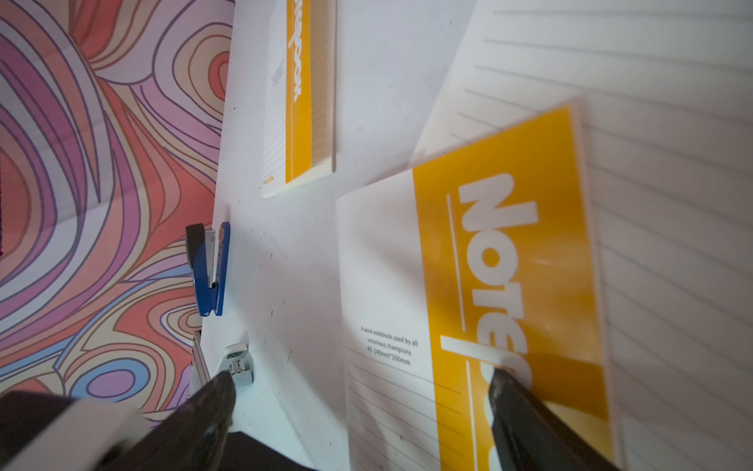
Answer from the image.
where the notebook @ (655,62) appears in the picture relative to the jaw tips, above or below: above
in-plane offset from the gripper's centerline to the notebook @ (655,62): 89 mm right, 96 mm up
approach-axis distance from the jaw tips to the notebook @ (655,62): 34 mm
